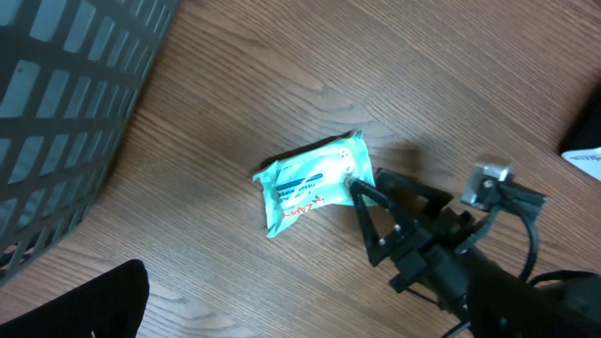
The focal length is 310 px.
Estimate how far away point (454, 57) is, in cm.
34.2
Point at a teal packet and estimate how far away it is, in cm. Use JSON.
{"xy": [303, 179], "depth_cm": 31.7}
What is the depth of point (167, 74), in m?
0.310
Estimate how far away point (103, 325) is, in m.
0.075
